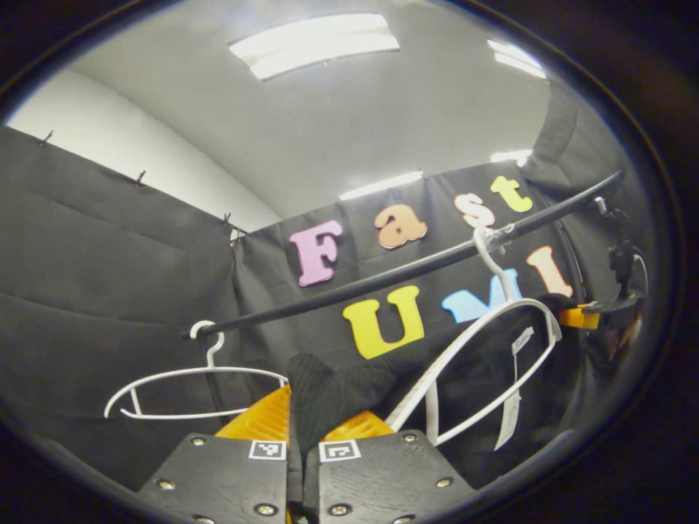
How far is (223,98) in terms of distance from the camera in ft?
4.461

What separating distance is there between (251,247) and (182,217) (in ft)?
1.524

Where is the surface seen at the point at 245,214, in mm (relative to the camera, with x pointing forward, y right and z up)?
(2179, -1051, 569)

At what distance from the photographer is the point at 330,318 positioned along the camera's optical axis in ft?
3.272

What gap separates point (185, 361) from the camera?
628mm

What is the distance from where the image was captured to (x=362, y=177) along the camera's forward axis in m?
2.775

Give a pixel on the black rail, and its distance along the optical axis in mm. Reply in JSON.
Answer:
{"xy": [390, 273], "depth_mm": 264}

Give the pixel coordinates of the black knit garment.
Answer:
[339, 390]

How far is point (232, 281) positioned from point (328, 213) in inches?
27.32

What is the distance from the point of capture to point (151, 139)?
3.777 ft

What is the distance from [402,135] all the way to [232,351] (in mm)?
2685

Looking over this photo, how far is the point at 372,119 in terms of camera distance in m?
1.973

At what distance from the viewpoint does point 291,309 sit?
0.289m

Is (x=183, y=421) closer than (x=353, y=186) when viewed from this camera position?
Yes

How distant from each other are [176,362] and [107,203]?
0.770m

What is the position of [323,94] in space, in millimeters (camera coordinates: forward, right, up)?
(1611, -130, 1734)

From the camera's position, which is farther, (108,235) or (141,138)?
(141,138)

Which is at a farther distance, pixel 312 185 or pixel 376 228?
pixel 312 185

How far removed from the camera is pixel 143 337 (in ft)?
1.664
